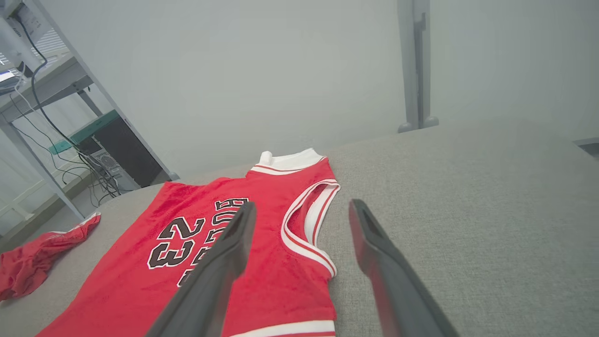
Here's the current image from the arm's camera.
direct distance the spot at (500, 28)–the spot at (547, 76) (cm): 19.1
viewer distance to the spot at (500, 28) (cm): 51.9
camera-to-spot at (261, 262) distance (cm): 27.0
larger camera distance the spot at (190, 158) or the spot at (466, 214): spot at (190, 158)
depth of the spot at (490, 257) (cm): 20.8
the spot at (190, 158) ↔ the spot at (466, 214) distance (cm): 89.3
